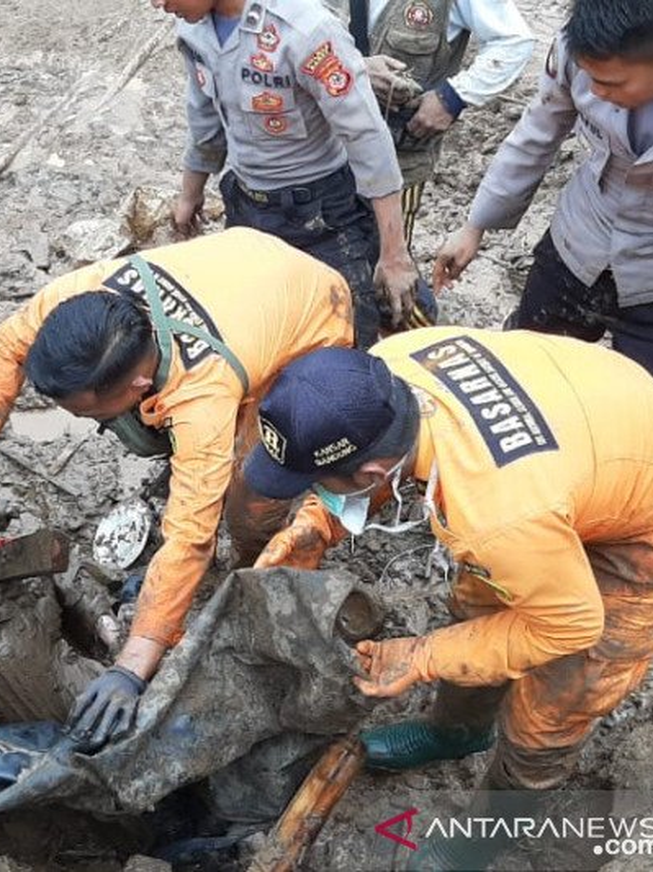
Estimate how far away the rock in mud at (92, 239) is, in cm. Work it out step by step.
Endpoints: (55, 249), (127, 231)
Real size ≈ 35.7 cm
Size in the image = √((127 − 55)² + (249 − 231)²) = 74 px
Focal length ≈ 1130 px
Distance from the camera = focal length × real size ÷ size in the image = 1130 × 35.7 ÷ 74 = 545.1 cm
